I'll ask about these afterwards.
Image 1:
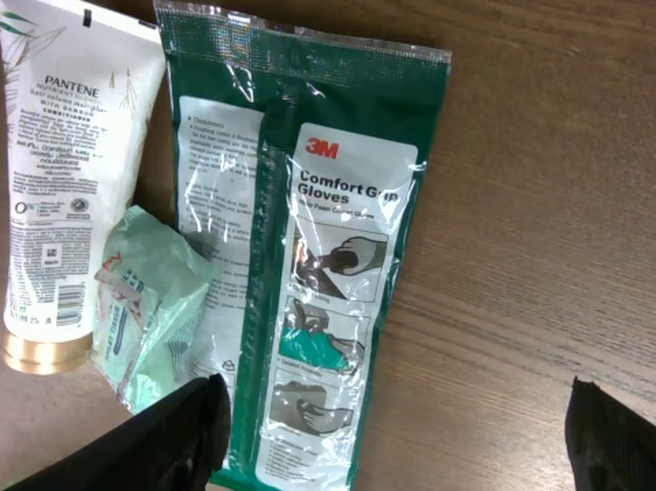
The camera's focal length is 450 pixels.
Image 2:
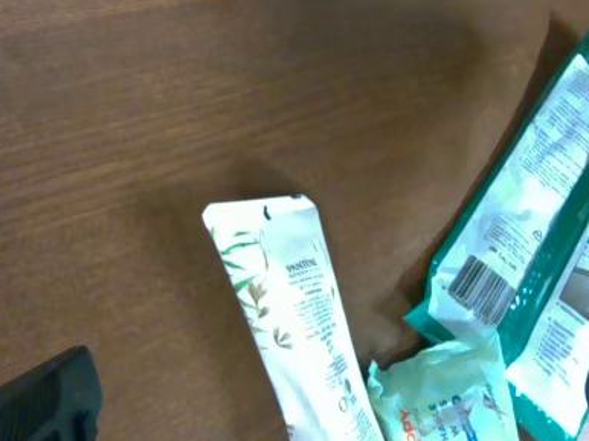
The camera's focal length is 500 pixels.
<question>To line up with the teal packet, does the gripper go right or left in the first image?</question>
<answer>left</answer>
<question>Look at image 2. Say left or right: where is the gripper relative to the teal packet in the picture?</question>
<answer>left</answer>
